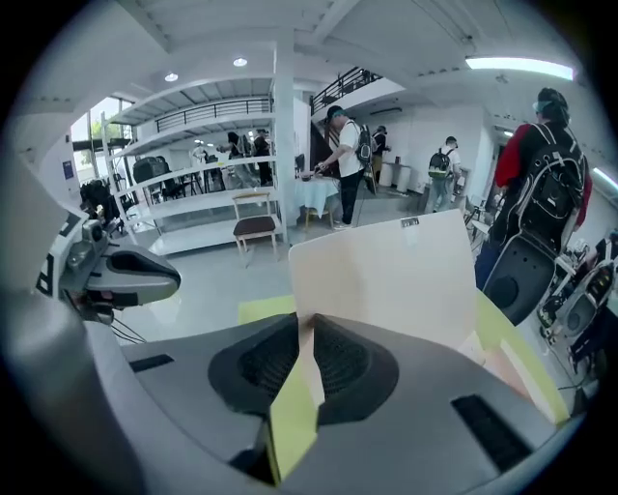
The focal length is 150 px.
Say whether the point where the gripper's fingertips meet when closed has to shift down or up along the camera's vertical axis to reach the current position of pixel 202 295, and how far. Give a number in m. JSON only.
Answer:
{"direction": "down", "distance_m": 0.417}

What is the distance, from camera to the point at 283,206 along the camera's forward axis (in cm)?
165.0

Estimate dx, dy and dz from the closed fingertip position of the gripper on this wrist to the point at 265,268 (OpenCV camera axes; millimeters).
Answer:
(-440, 192, 1351)

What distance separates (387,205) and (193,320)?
11.614 ft

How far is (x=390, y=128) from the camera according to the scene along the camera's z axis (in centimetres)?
346.2

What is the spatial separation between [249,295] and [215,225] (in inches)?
49.32

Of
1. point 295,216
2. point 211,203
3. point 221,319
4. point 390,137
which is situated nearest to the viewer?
point 221,319

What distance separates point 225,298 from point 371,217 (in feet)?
8.54

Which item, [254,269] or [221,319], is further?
[254,269]

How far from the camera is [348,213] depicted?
2.01m

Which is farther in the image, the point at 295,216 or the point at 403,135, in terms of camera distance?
the point at 403,135

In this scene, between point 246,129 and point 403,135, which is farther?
point 403,135

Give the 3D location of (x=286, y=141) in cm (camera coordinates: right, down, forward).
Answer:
(-27.4, -127.5, 158.0)

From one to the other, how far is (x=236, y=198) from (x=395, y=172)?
4.51 meters

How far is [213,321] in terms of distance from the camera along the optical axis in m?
0.96

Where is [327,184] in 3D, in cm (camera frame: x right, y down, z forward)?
(23.5, -73.4, 168.9)

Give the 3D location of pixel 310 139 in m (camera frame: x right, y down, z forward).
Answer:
(0.054, -2.877, 3.504)

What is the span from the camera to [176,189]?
235.8 cm

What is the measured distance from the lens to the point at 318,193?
1720mm

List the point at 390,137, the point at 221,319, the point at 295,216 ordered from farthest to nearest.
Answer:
1. the point at 390,137
2. the point at 295,216
3. the point at 221,319

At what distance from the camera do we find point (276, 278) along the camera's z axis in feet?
4.43

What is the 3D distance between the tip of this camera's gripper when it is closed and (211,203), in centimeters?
166.4

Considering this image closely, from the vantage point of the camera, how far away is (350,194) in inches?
72.70

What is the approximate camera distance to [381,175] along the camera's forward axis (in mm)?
3972

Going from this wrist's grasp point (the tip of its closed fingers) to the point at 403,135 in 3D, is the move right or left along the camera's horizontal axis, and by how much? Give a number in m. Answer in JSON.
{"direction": "right", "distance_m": 2.754}

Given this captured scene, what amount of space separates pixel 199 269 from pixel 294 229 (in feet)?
4.43

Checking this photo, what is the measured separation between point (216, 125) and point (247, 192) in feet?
2.73
